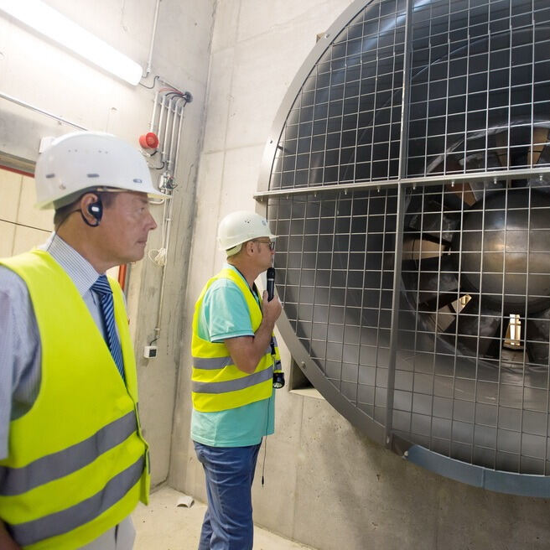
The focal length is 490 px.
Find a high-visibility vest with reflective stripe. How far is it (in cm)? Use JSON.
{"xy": [220, 363], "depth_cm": 189.9}
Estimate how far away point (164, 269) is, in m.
2.87
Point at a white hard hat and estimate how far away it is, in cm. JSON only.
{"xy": [90, 168], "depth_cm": 126.7}
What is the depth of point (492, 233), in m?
2.04
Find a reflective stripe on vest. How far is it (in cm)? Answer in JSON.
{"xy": [56, 461], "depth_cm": 110.5}
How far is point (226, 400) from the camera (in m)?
1.88
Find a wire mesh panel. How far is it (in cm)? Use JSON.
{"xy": [339, 287], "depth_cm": 194.4}
